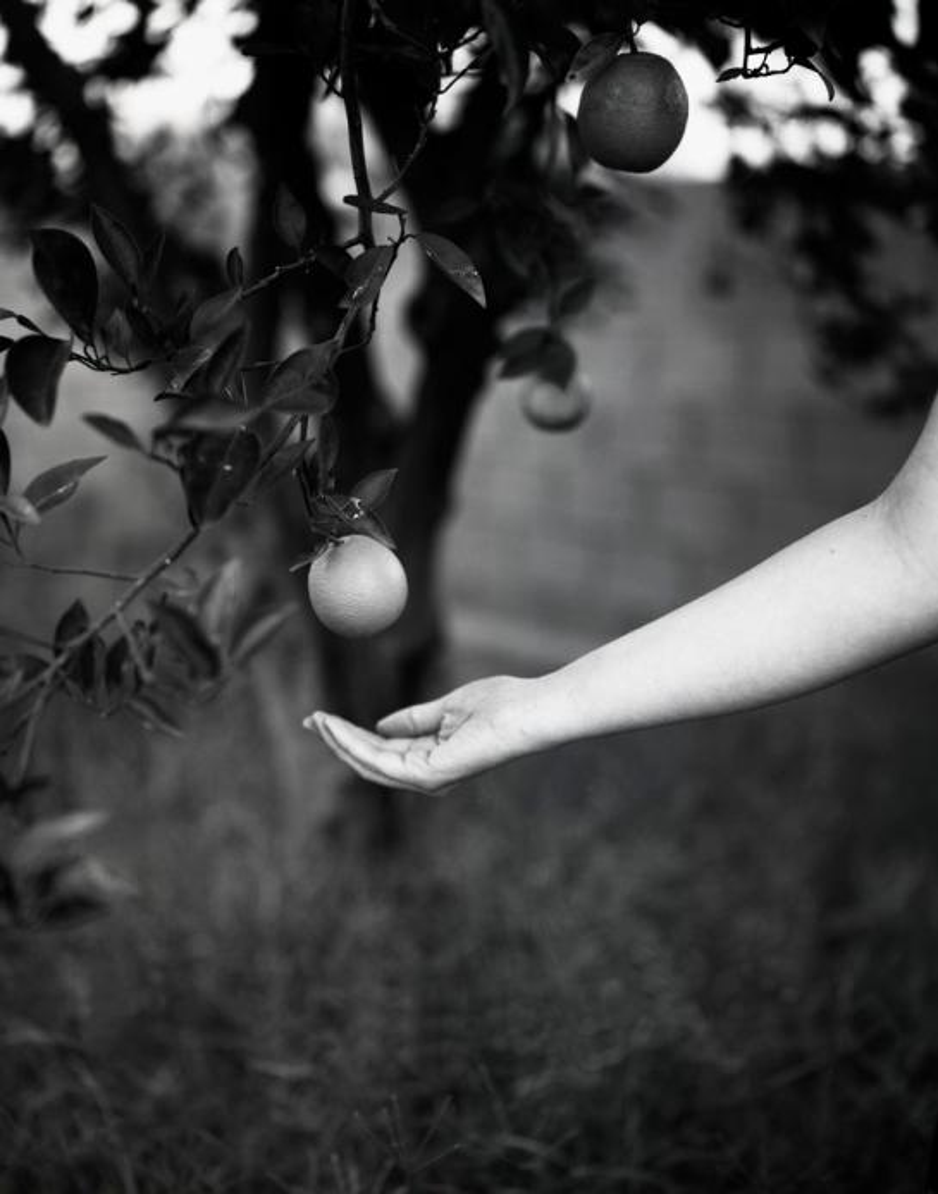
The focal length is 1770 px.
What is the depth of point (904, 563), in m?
1.061
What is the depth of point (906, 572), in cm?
106.1
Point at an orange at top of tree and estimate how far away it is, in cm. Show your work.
Pixel: (634, 112)
Edges: (611, 169), (656, 54)
Span in the image = sqrt((656 - 611)^2 + (169 - 54)^2) = 123 px
Physical span ≈ 7.7 cm
Depth = focal length * physical span / span in the image = 1770 * 7.7 / 123 = 110.8 cm
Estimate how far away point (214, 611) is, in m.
1.136
